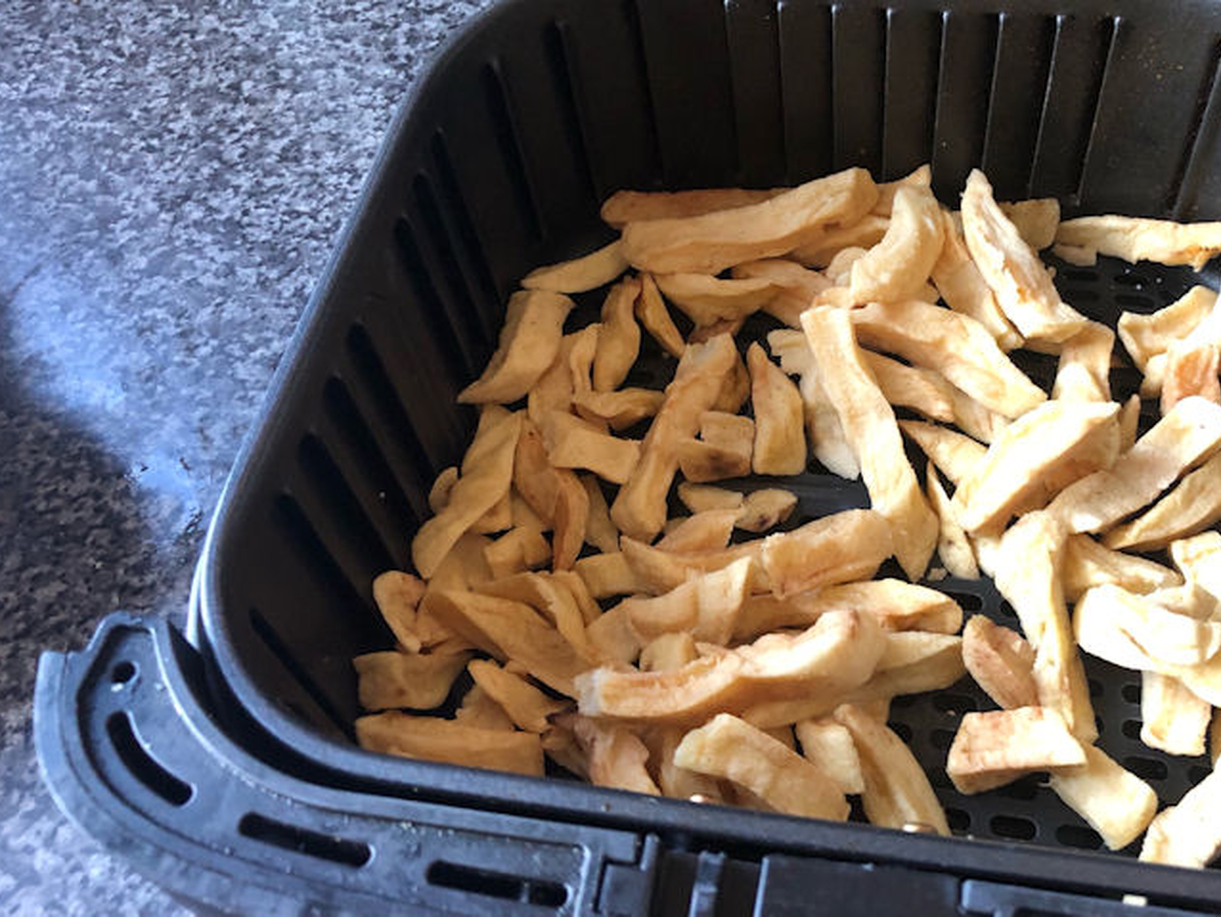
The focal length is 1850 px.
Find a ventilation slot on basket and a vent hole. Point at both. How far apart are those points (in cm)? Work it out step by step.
Ventilation slot on basket: at (303, 841), depth ~ 33.2 cm
Vent hole: at (496, 885), depth ~ 32.6 cm
Offset in the image plane ~ 3.6 cm
Depth offset = 33.2 - 32.6 = 0.6 cm
Distance = sqrt(offset in the image plane**2 + depth offset**2) = sqrt(3.6**2 + 0.6**2) = 3.6 cm
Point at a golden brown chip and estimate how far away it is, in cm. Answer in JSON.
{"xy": [741, 676], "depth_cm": 39.5}
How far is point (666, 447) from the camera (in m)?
0.46
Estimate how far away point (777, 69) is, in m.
0.50
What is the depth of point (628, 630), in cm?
43.2
